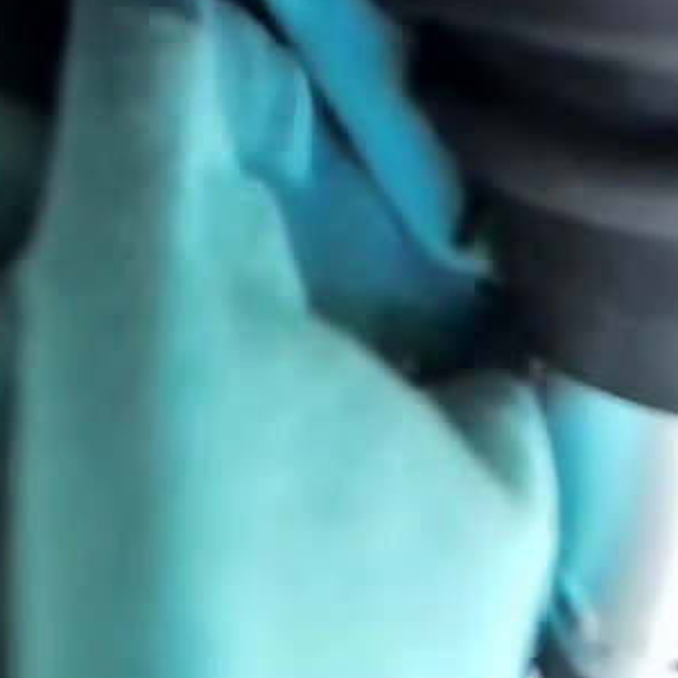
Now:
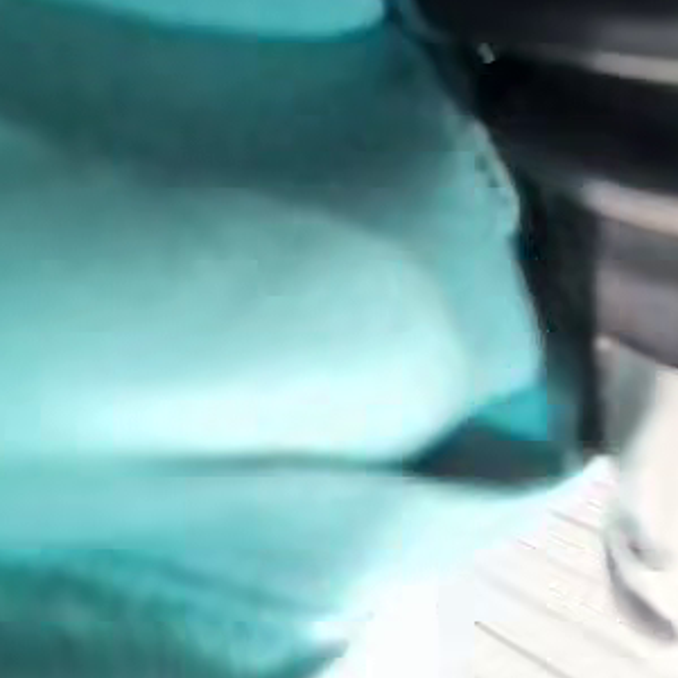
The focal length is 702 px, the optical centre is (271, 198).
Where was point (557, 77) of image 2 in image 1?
on the gripper
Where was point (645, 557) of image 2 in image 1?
on the gripper
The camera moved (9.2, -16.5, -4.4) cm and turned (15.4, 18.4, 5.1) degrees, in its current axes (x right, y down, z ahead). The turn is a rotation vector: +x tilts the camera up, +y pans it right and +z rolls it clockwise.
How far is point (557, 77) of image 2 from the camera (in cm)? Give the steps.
Match in image 1: it moves with the camera, so can't triangulate
Depth ≈ 6.5 cm
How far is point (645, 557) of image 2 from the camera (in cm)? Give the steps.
Match in image 1: it moves with the camera, so can't triangulate
Depth ≈ 8.7 cm
